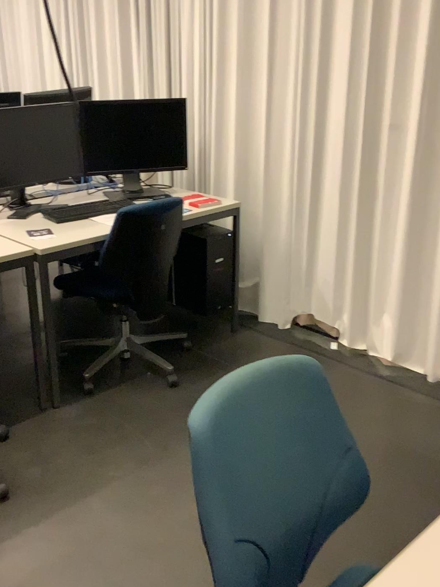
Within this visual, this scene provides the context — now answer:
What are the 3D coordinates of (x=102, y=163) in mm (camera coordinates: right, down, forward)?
(-603, -668, 3446)

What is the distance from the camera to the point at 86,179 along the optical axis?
339 centimetres

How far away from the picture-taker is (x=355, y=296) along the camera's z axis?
3.36 metres

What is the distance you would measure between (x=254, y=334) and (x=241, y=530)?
2.65 meters

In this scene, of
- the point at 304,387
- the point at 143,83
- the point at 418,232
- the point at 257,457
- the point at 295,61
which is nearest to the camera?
the point at 257,457

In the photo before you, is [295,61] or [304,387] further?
[295,61]

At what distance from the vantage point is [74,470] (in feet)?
8.24

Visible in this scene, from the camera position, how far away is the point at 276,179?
3.57 metres

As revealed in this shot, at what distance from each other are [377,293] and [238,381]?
2219 millimetres

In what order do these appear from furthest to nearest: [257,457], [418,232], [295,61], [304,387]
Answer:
1. [295,61]
2. [418,232]
3. [304,387]
4. [257,457]

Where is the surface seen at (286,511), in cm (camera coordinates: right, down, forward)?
(12, 38, 119)

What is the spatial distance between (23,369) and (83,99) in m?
1.37

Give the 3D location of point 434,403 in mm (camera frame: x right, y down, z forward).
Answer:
(935, 480, 2991)

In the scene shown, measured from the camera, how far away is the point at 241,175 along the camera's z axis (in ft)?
12.2

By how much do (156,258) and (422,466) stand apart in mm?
1373

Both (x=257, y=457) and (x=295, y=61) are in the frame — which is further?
(x=295, y=61)

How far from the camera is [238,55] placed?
11.6 feet

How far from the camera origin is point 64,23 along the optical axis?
4450mm

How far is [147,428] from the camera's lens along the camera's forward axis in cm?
280

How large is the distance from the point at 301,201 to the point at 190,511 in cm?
174

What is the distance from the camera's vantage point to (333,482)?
4.21ft

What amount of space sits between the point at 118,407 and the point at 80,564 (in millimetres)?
978
